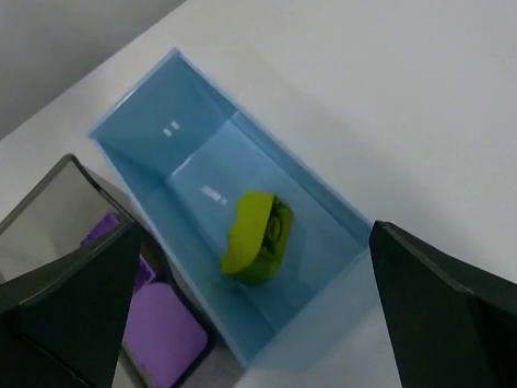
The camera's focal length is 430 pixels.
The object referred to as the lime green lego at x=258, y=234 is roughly 50 mm long.
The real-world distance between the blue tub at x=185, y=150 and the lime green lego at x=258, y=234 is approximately 105 mm.
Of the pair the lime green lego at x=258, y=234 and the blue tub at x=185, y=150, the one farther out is the blue tub.
